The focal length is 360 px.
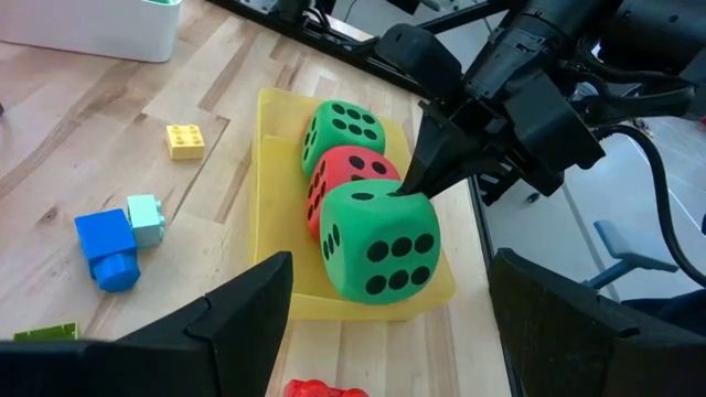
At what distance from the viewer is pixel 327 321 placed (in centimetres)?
32.8

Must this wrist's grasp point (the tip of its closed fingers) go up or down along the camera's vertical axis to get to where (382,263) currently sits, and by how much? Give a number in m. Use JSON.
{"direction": "down", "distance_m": 0.028}

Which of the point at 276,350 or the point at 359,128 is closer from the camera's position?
the point at 276,350

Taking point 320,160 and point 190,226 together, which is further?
point 320,160

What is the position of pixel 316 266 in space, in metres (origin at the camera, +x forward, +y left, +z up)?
(0.360, 0.040, -0.065)

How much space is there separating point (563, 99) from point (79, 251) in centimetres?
36.5

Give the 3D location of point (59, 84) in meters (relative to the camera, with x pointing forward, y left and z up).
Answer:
(0.373, 0.314, 0.124)

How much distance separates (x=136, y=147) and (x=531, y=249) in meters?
2.125

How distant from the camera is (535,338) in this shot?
0.080 metres

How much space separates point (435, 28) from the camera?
62.0cm

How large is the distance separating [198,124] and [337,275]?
26.6 centimetres

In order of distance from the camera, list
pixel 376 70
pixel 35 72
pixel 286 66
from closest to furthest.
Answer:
pixel 35 72 → pixel 286 66 → pixel 376 70

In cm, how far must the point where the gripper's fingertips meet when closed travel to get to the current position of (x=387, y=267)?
17.1

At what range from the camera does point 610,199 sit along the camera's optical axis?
2.939 meters

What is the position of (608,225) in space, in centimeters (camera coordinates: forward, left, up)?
(80.4, -57.3, -5.4)

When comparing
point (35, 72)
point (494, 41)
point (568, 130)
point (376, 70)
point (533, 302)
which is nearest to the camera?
point (533, 302)

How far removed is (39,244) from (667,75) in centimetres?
44.3

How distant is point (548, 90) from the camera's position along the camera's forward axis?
0.225 metres

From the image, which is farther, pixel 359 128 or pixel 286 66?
pixel 286 66

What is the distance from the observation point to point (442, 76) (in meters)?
0.248

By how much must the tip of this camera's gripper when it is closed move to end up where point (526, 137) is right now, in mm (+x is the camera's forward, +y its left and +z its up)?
(111, -96, 59)

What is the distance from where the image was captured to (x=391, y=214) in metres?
0.267

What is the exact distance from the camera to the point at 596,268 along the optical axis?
219.2 cm

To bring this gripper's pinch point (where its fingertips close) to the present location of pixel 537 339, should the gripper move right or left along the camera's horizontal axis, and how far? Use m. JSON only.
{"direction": "right", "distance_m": 0.031}

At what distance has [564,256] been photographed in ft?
7.041

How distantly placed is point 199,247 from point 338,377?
0.168 metres

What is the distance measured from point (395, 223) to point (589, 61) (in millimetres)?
171
